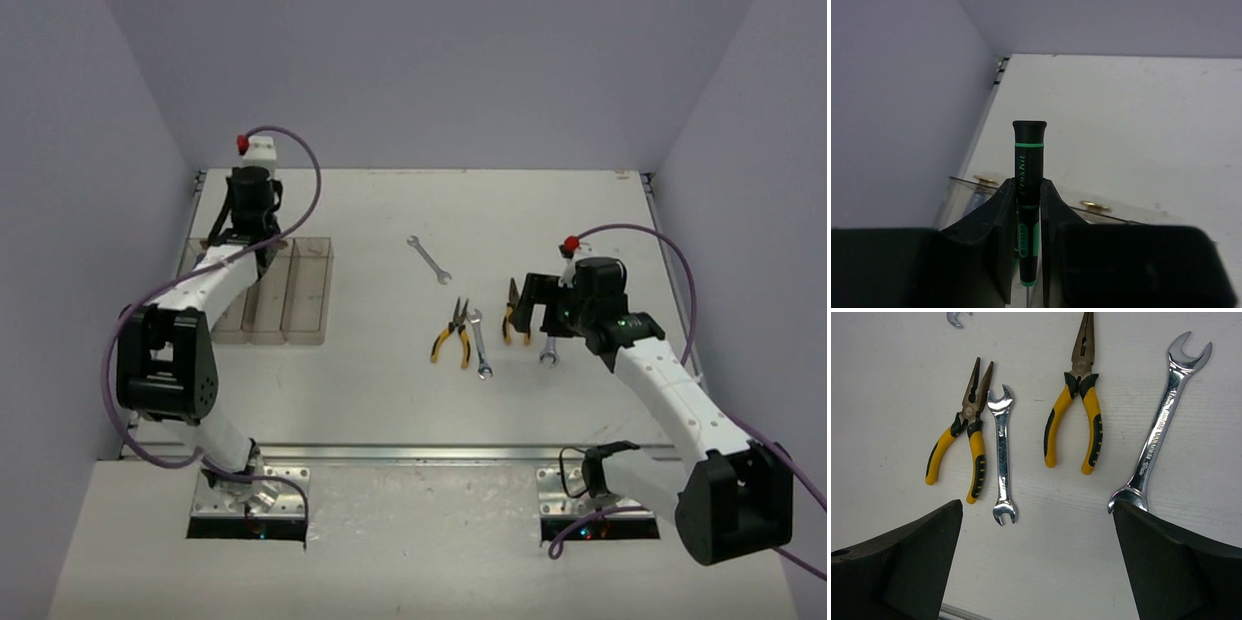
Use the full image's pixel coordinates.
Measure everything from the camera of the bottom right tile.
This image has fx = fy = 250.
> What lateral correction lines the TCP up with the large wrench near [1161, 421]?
right: 0.116 m
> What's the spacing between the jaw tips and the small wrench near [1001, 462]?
roughly 0.146 m
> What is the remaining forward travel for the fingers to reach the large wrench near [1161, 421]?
roughly 0.104 m
